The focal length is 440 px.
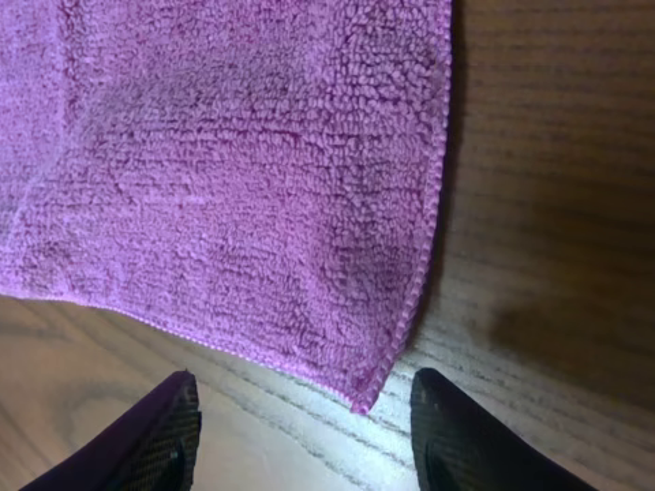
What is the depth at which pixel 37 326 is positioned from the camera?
0.663 feet

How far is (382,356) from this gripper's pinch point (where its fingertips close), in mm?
30

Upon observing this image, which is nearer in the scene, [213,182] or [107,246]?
[213,182]

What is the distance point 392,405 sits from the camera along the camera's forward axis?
0.407 feet

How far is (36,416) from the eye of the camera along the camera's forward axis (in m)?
0.213

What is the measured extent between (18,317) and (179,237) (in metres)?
0.129

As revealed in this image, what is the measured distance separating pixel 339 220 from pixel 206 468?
0.111 m

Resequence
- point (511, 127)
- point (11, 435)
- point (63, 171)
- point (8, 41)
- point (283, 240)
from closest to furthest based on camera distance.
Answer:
point (511, 127), point (283, 240), point (63, 171), point (8, 41), point (11, 435)

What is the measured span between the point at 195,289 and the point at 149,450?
7.9 centimetres

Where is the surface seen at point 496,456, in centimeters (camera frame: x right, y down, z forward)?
(2.4, 3.0, 6.4)

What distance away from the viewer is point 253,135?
115 mm

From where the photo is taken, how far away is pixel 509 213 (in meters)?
0.105

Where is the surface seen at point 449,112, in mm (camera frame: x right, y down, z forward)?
(29, -32, 108)

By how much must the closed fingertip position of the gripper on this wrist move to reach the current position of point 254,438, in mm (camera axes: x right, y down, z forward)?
(-18, 31, 53)

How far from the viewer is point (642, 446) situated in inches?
3.88

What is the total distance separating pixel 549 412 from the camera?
0.106 metres

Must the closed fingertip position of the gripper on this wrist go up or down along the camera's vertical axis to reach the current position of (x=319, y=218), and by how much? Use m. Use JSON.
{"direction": "up", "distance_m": 0.041}

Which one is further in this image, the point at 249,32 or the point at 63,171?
the point at 63,171

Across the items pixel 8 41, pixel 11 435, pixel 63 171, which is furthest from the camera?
pixel 11 435

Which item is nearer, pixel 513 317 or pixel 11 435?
pixel 513 317

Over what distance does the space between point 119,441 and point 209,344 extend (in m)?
0.082

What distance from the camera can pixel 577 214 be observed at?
0.099 m

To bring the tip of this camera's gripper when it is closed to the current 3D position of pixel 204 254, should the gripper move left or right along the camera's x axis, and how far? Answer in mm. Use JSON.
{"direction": "left", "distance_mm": 34}

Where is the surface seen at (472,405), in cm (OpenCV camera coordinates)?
(2.6, 2.8, 8.0)

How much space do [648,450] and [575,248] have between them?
0.148 feet

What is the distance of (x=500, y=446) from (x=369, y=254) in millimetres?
57

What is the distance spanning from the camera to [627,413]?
0.325 feet
